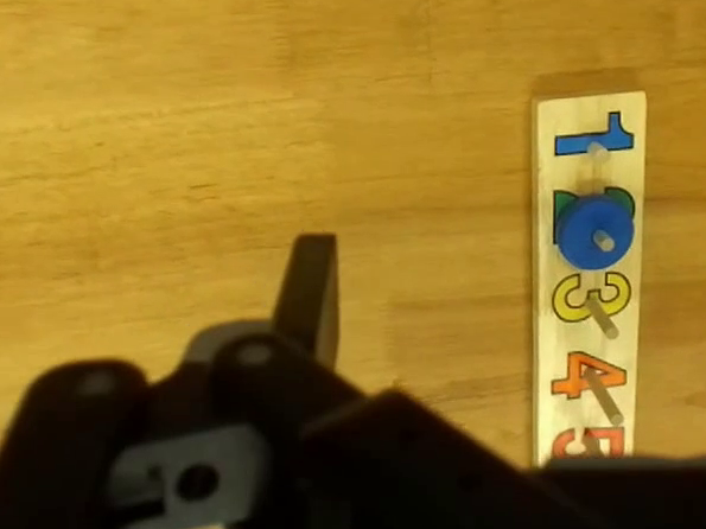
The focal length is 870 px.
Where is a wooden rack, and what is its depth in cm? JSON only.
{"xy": [547, 330], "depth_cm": 44.7}
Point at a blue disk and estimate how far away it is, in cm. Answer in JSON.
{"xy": [593, 230], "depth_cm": 42.3}
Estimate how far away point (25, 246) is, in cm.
40.0
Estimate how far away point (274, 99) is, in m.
0.398
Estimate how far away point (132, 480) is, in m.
0.102
